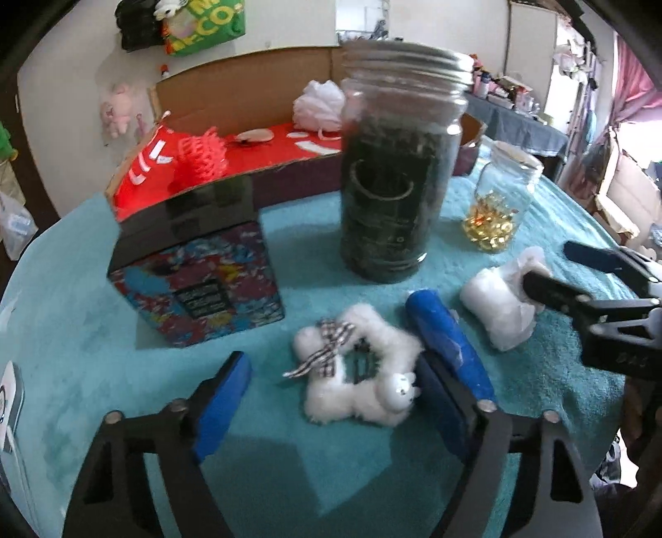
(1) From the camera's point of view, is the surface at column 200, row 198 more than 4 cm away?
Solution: yes
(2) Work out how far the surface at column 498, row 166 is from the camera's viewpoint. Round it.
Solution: roughly 13 cm
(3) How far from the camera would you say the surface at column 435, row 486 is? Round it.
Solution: roughly 8 cm
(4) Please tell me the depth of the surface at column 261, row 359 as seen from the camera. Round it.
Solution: roughly 12 cm
